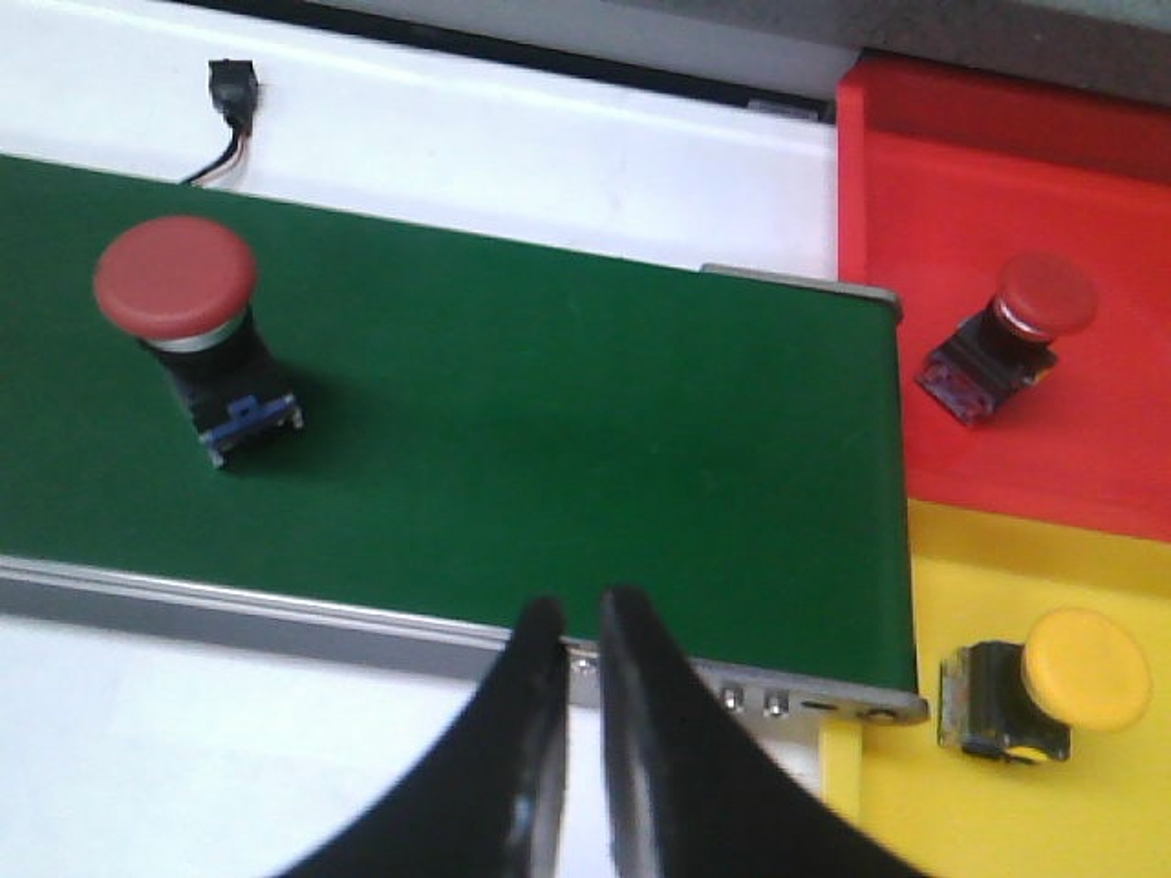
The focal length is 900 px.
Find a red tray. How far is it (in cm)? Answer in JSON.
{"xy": [965, 169], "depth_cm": 48.1}
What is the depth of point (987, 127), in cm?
47.6
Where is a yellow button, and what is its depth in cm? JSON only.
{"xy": [1087, 675], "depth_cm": 27.4}
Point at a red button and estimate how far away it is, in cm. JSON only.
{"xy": [176, 275], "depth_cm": 23.0}
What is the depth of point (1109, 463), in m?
0.40
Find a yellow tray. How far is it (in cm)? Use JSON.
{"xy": [961, 814], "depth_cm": 32.4}
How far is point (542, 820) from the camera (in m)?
0.09
